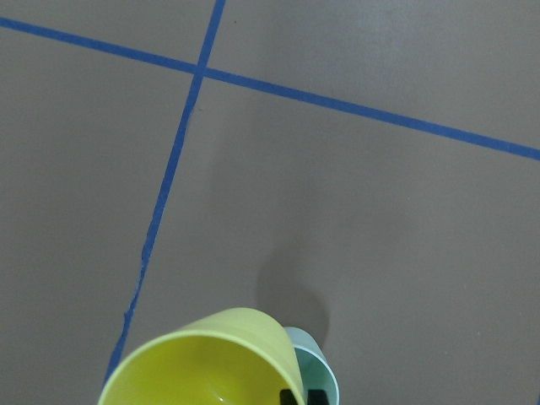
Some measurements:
Seen from the camera, pixel (400, 89) lies at a depth of 38 centimeters.
Measured from the camera, pixel (146, 97) is 40 centimeters away.
The z-distance from the camera to pixel (486, 268) is 37 centimeters.
